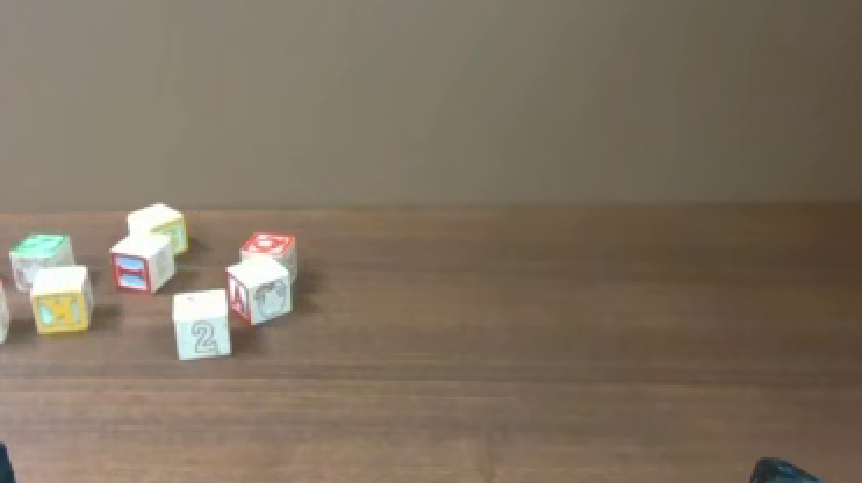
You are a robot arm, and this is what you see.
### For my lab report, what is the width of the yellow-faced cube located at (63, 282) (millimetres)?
34 millimetres

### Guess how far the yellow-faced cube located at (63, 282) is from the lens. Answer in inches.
18.2 inches

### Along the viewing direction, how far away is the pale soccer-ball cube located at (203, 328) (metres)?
0.432 metres

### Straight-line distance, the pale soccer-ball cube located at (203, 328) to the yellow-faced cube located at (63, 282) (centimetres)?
10.1 centimetres

